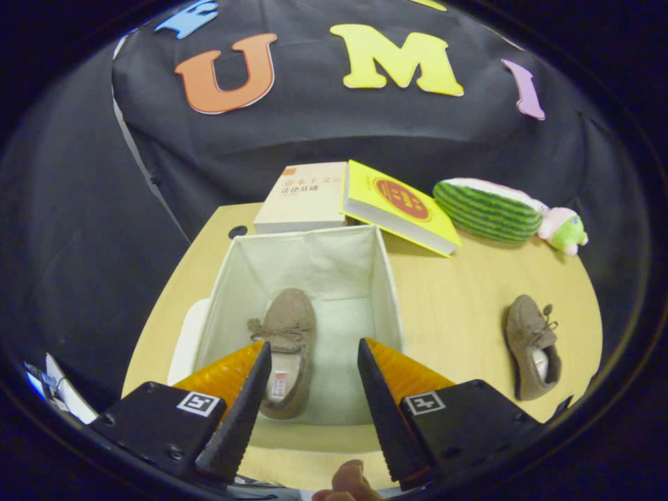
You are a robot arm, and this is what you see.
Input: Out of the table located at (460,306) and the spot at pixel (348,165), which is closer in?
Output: the table located at (460,306)
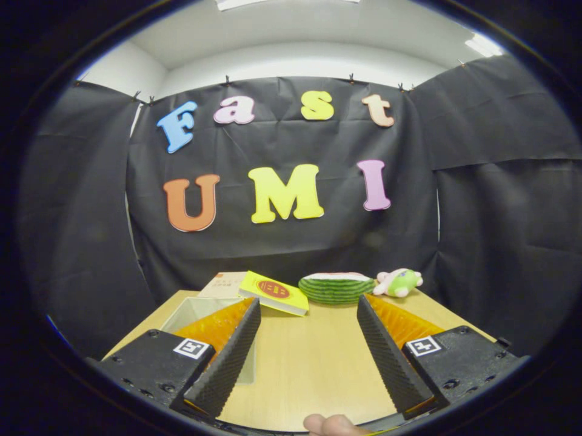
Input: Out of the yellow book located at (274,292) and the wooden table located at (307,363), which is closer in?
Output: the wooden table
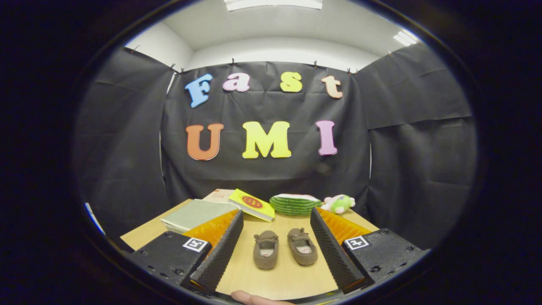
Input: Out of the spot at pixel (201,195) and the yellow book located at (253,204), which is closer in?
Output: the yellow book located at (253,204)
